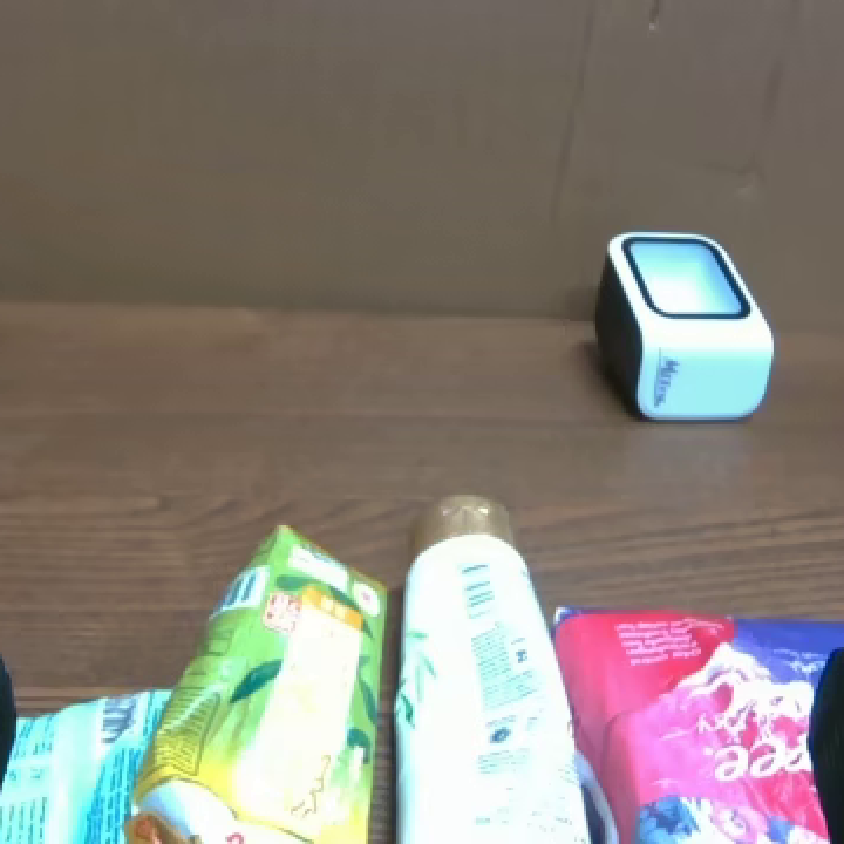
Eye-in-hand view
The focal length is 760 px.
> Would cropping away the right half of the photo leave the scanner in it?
no
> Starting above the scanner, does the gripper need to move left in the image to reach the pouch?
yes
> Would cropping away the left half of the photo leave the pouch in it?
no
